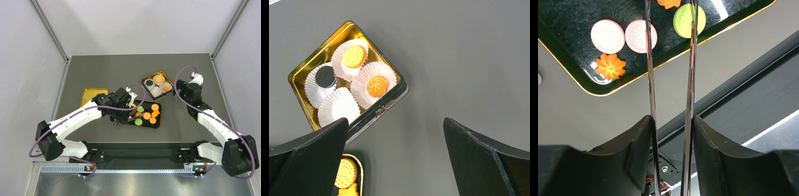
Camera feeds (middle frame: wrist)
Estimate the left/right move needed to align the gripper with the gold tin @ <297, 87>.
Left 0.195 m.
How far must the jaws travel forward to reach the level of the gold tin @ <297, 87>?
0.136 m.
